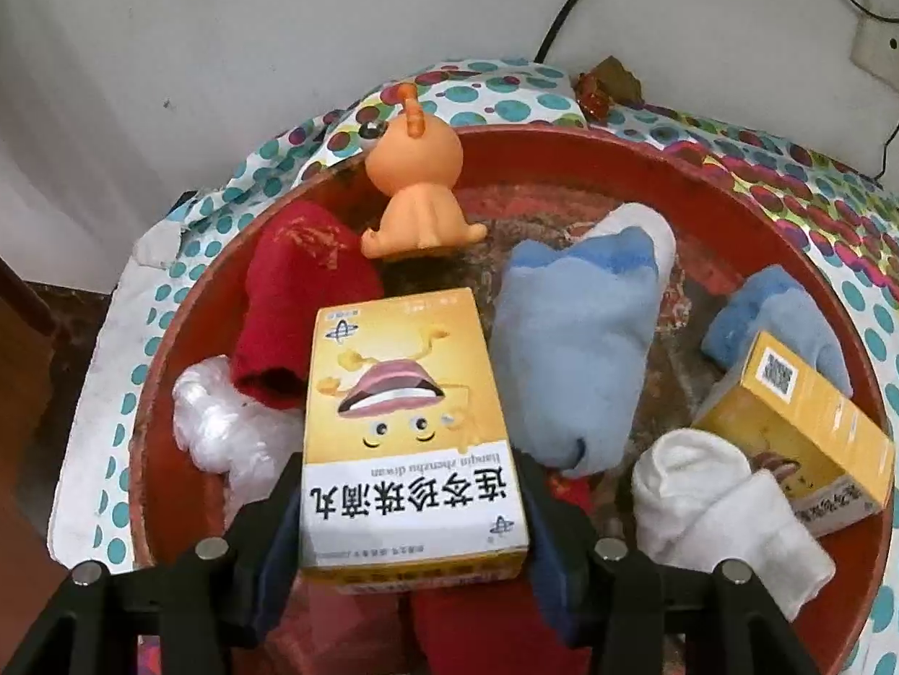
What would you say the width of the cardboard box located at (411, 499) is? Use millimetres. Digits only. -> 51
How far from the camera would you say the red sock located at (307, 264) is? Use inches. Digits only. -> 6.6
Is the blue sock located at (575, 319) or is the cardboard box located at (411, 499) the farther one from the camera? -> blue sock
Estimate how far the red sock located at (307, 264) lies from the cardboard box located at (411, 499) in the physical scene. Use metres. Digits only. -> 0.104
